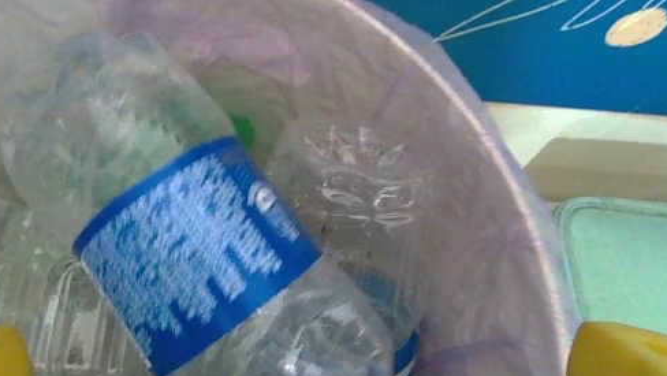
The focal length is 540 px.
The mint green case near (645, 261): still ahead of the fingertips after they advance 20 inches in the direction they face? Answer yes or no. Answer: no
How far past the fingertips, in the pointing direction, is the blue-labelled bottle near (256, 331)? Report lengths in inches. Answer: 1.2 inches ahead.
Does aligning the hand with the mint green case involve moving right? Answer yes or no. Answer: yes
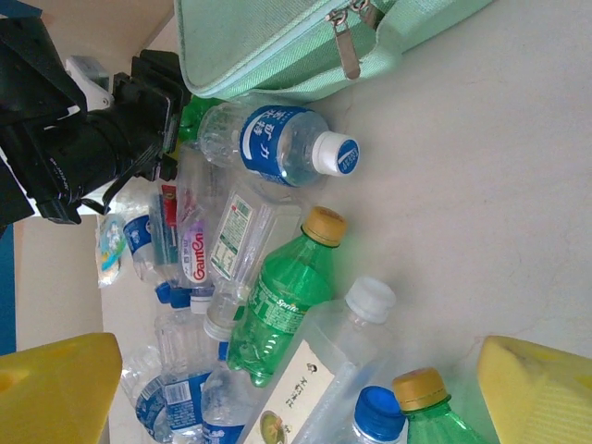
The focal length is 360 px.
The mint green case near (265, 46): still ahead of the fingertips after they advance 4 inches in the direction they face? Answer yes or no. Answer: yes
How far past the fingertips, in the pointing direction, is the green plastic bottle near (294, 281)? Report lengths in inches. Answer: 5.9 inches ahead.
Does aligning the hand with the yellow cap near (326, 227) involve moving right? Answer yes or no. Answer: yes
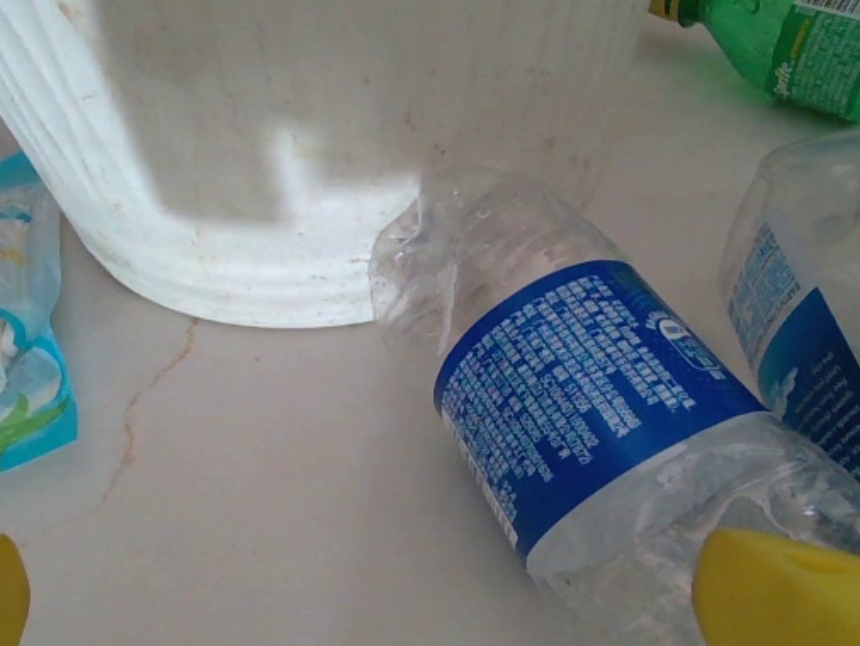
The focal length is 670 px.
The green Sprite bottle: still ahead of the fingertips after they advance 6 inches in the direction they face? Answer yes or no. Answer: yes
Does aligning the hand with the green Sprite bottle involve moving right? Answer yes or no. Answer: yes
